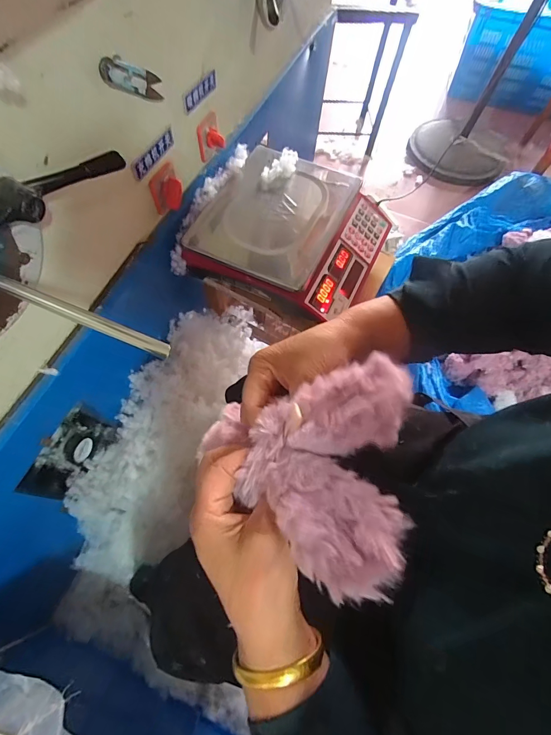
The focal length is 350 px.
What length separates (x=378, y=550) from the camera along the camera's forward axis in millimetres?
181

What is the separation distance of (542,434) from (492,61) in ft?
7.21

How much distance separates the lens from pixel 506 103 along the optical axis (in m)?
1.68

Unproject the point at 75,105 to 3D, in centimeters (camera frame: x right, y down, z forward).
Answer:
(-21.6, -28.3, 37.6)

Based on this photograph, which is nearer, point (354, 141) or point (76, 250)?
point (76, 250)

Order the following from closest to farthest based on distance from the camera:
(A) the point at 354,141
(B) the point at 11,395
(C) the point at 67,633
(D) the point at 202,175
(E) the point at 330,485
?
(E) the point at 330,485 → (B) the point at 11,395 → (D) the point at 202,175 → (C) the point at 67,633 → (A) the point at 354,141

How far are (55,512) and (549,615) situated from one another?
78.3 centimetres

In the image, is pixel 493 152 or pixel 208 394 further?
pixel 493 152

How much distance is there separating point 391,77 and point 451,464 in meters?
1.66

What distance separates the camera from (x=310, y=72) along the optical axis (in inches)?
46.31

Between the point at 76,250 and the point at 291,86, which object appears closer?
the point at 76,250

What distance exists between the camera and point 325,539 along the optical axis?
190 millimetres

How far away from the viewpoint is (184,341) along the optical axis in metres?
0.73

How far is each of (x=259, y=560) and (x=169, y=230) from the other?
555 mm

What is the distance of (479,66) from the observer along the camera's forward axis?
1631 millimetres

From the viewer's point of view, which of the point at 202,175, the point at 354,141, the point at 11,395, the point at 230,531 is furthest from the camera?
the point at 354,141

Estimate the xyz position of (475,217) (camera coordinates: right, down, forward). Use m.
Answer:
(0.688, -0.516, 1.197)

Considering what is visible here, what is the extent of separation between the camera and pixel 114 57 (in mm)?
394

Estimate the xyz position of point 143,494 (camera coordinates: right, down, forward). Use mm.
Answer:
(-220, 213, 582)

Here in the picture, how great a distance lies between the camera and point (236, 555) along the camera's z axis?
0.23 m

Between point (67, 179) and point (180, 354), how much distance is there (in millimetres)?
399

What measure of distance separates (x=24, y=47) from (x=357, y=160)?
1.48 meters

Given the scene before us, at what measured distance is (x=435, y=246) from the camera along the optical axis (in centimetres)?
113.8
